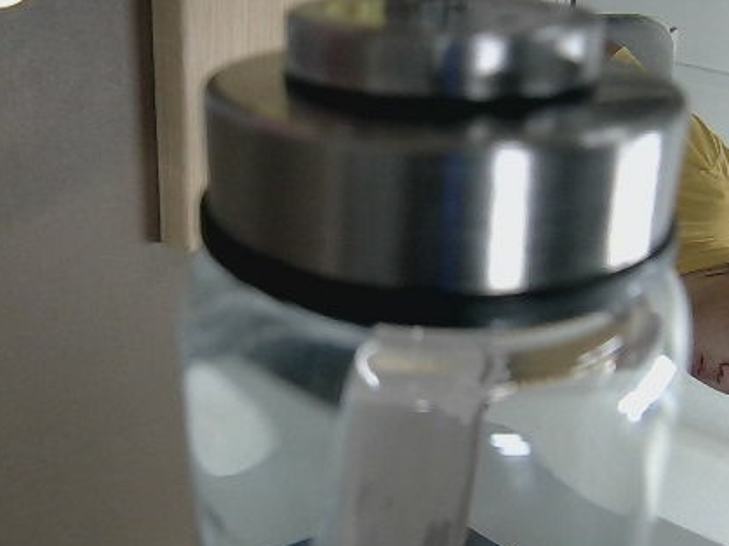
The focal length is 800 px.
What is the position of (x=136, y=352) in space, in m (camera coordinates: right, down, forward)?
(-0.106, 0.037, 0.371)

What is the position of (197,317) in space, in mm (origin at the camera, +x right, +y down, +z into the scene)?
(-75, 20, 356)

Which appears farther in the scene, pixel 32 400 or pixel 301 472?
pixel 32 400

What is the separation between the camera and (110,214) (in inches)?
12.78

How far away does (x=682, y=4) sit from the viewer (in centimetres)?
218.9

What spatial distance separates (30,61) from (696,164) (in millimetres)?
1091

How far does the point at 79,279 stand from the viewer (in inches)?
12.61

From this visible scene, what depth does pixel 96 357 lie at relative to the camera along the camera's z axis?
1.137 ft

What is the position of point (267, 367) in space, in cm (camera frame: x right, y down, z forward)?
(-3.8, 3.7, 30.9)

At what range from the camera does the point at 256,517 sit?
28.4cm

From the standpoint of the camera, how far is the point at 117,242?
13.14 inches

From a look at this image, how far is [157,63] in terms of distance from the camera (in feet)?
1.03

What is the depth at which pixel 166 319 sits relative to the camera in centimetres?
38.4

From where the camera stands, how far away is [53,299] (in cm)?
31.1

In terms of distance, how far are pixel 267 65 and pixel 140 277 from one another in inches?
4.39

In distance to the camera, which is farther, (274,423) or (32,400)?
(32,400)

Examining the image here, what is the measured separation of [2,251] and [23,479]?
107 mm

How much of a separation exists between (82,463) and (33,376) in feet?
0.21

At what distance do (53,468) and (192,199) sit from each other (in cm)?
13.2

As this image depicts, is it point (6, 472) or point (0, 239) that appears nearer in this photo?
point (0, 239)

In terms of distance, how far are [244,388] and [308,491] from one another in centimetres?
5.4

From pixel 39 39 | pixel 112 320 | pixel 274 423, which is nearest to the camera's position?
pixel 39 39

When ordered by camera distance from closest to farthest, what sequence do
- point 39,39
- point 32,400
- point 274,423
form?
1. point 39,39
2. point 274,423
3. point 32,400
